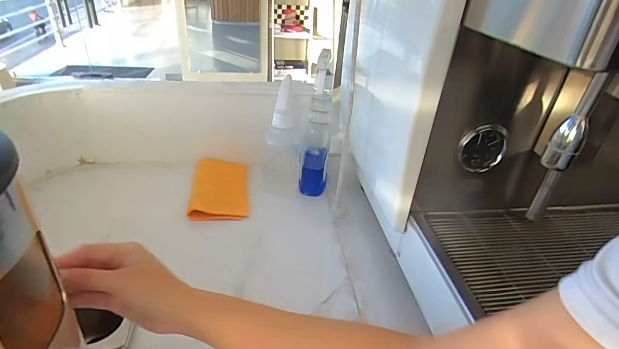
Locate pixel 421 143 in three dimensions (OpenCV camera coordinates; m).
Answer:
(0.124, -0.034, 0.412)

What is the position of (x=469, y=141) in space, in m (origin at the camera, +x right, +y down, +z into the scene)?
(0.180, -0.038, 0.420)

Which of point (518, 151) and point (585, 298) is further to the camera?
point (518, 151)

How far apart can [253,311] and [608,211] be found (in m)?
0.48

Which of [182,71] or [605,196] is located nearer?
[605,196]

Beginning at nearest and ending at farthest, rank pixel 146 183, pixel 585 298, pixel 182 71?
pixel 585 298 → pixel 146 183 → pixel 182 71

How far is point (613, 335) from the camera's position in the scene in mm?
202

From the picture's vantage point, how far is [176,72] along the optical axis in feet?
8.81

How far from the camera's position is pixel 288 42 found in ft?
8.68

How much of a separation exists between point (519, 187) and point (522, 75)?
0.453ft

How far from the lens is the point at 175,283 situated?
0.33 metres

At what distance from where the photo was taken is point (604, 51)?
0.737 feet

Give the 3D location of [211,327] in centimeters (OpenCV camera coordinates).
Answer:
(-8.4, 13.0, 31.8)

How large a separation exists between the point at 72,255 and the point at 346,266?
0.35m

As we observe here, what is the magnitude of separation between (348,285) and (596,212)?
0.34m

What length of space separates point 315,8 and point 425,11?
2.37 metres

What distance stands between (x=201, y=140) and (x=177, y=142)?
4.7 centimetres

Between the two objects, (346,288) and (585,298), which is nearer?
(585,298)

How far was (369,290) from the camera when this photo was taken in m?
0.52

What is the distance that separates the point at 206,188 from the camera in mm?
654

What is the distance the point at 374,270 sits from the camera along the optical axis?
0.55m

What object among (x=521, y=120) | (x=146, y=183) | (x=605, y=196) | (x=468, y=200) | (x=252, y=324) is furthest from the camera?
(x=146, y=183)

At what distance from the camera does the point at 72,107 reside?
0.63m
